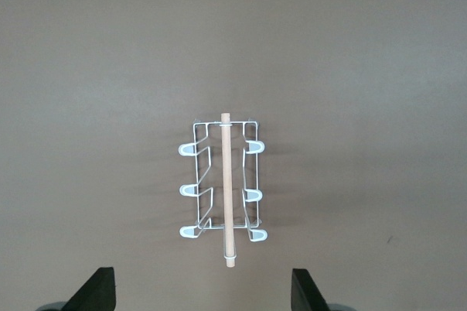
> What is the remaining forward travel for the fingers to reach the wooden rod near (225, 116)? Measure in cm. Roughly is fine.
31 centimeters.
> I'm aiming for the wooden rod: left or right from here?
Right, as far as I can tell.
> Before grasping, in my camera's picture, do I need to go up or down to point straight at the wooden rod?
Nudge it up.
